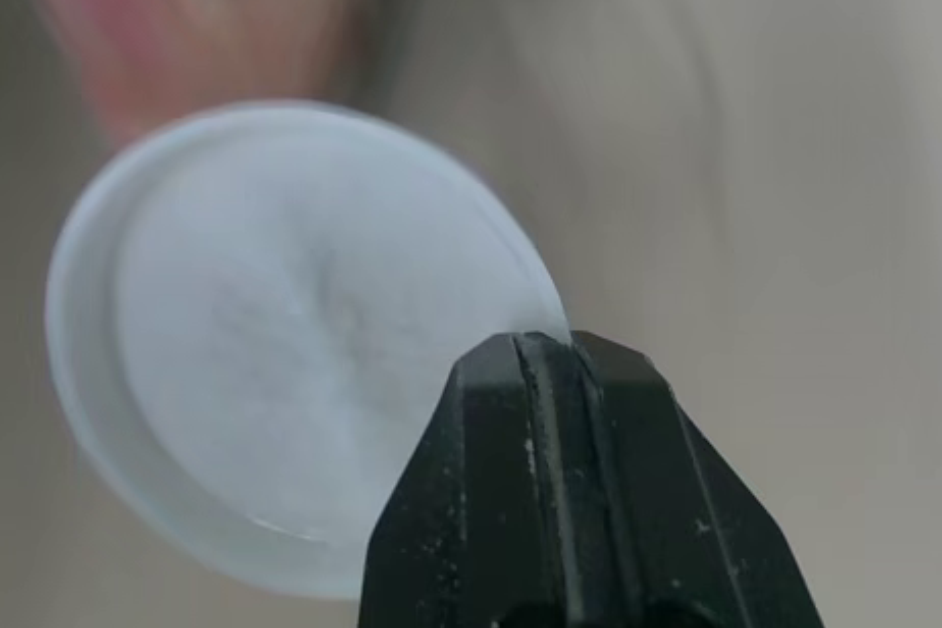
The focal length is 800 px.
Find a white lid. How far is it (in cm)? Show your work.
Pixel: (276, 276)
Endpoints: (129, 503), (425, 144)
Apparent span = √((425 - 129)² + (503 - 144)²) = 465 px
Physical span ≈ 6.6 cm
Depth = focal length · physical span / apparent span = 800 · 6.6 / 465 = 11.4 cm
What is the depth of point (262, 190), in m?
0.11
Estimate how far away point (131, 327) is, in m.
0.11
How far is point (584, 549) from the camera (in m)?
0.06
